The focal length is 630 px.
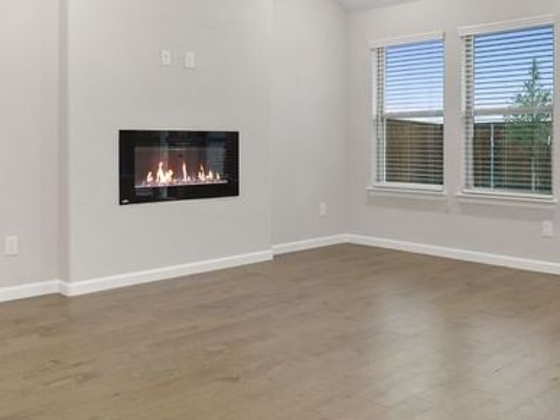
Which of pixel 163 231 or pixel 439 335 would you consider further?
pixel 163 231

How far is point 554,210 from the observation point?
204 inches

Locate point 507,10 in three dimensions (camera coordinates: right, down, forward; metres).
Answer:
(2.07, -1.81, 5.36)

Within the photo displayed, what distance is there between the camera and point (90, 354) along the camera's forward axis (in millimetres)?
3595

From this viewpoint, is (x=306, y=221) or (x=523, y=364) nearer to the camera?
(x=523, y=364)

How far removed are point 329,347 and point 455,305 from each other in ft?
4.00

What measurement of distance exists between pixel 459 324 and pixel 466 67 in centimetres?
290

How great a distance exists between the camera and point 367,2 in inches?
254

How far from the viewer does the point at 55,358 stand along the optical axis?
3.55 m

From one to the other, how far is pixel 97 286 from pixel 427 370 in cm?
278

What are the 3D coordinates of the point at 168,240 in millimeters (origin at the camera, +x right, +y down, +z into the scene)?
(-897, 224, 5376)

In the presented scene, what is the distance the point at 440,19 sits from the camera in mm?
5919

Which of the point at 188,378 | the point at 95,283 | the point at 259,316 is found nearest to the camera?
the point at 188,378

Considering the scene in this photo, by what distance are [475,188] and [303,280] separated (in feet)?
6.35

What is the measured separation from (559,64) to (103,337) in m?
4.08

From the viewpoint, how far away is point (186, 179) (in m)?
5.46

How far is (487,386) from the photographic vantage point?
9.72ft

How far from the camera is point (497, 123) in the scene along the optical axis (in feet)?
18.5

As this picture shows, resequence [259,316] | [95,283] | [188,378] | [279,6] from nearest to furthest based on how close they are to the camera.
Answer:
[188,378]
[259,316]
[95,283]
[279,6]

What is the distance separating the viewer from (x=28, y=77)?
15.6 feet

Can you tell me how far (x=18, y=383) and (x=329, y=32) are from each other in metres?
4.72

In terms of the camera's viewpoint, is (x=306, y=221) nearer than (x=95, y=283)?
No

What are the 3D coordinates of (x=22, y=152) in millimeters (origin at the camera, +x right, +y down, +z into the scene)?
(-1856, -446, 4789)
